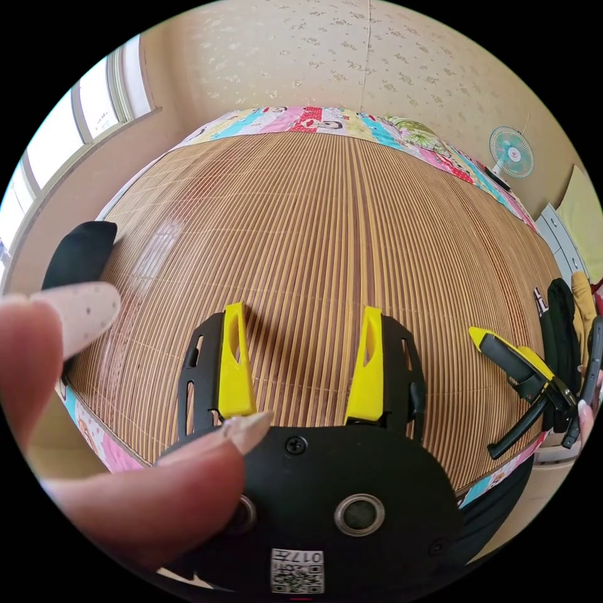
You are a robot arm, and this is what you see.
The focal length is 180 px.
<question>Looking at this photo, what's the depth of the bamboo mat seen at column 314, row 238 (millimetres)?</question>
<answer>227 millimetres</answer>
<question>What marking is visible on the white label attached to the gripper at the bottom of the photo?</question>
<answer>The label bears a black QR code with a line of printed characters above it.</answer>
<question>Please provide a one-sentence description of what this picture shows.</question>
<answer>A fisheye view shows a gripper held over a slatted mat on a bed, with a person's fingers in the foreground, a second gripper to the right, and a fan near the far wall.</answer>
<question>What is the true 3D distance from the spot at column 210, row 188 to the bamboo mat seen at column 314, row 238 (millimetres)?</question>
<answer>260 millimetres</answer>
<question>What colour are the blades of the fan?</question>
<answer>Light blue-green.</answer>
